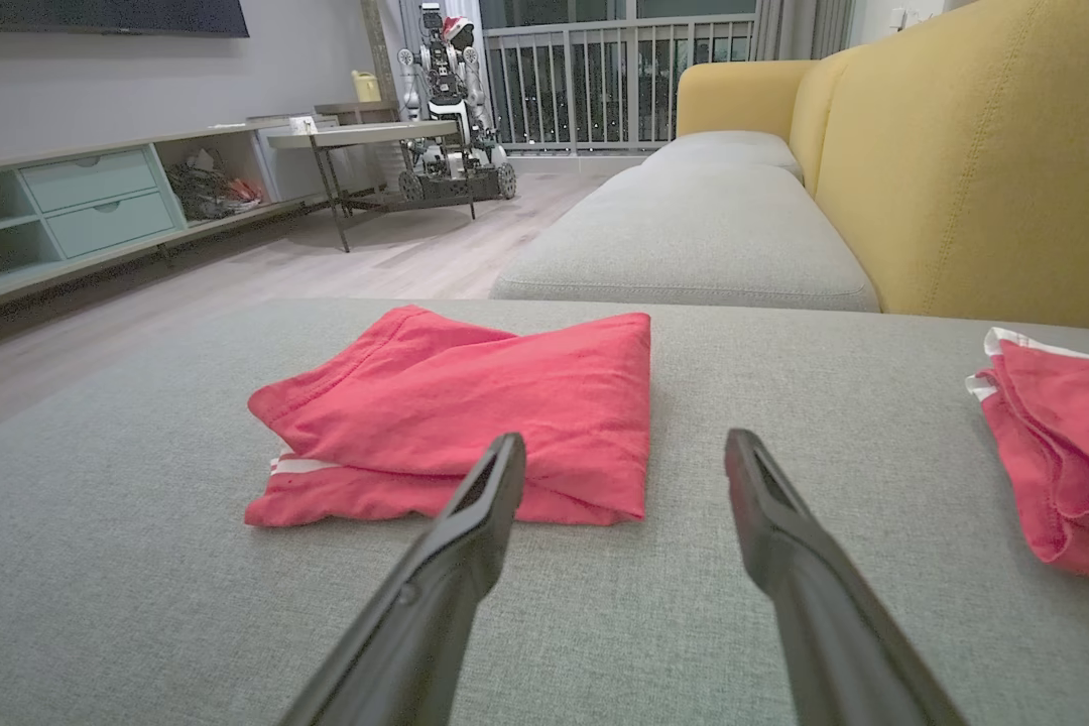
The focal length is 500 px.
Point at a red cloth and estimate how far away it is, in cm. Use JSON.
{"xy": [389, 419], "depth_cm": 26.2}
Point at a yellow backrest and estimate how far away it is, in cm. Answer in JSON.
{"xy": [1040, 172], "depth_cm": 48.9}
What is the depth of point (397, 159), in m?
3.23
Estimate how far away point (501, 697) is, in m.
0.18
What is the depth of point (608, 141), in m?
3.87
